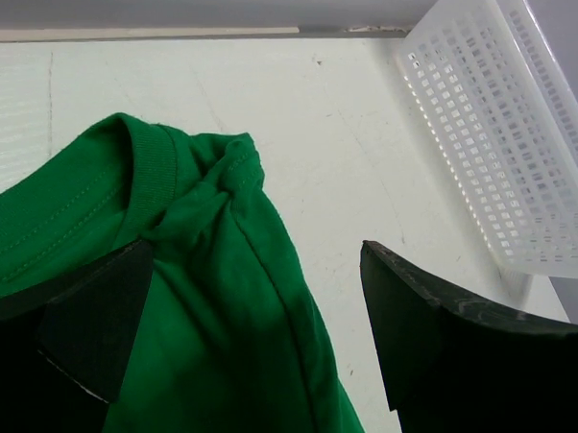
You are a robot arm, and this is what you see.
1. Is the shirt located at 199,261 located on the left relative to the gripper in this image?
Yes.
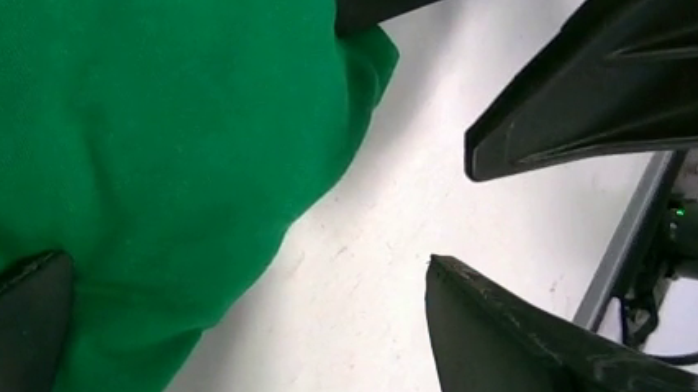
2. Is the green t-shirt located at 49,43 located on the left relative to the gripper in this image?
Yes.
